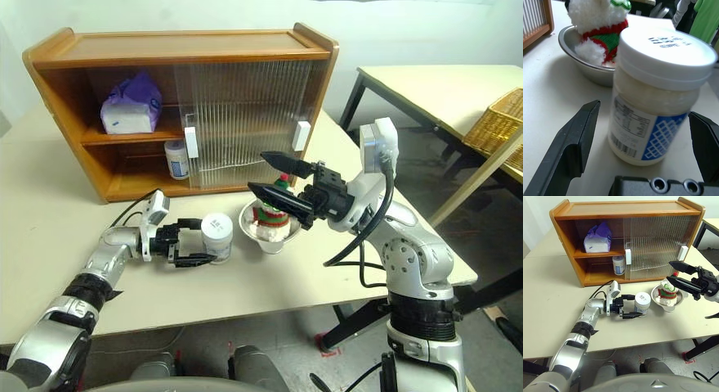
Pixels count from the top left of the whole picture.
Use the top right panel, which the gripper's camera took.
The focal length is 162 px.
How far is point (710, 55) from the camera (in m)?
0.095
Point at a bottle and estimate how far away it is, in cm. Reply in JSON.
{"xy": [655, 94], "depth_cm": 9.1}
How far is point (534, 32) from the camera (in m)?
0.270
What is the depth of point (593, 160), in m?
0.137
